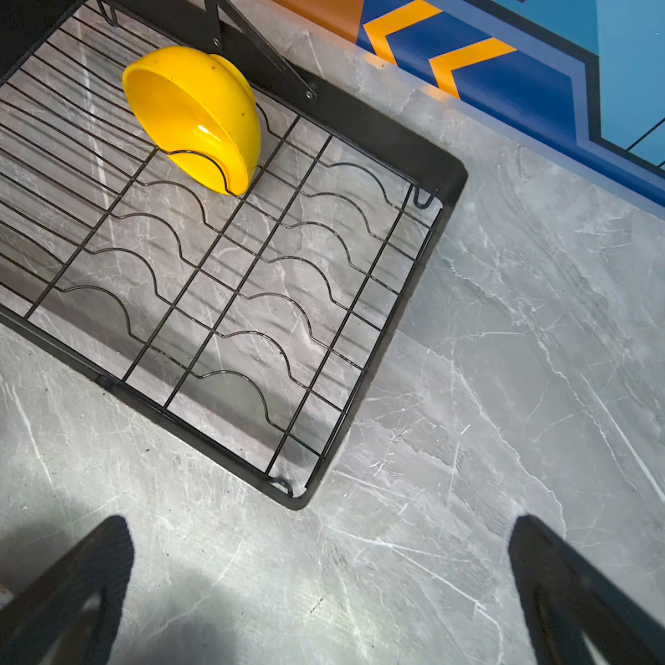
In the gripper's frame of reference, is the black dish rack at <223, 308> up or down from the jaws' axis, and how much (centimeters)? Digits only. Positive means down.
4.7

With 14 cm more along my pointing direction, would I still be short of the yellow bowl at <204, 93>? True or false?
True

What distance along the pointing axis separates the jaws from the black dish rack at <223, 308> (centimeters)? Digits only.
23.0

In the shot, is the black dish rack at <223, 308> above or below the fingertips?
Above

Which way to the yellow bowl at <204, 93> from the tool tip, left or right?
left

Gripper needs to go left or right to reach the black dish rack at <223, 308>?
left

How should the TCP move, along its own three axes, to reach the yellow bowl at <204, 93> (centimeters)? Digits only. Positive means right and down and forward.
[-7.8, -10.3, 22.8]

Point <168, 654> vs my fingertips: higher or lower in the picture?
Lower

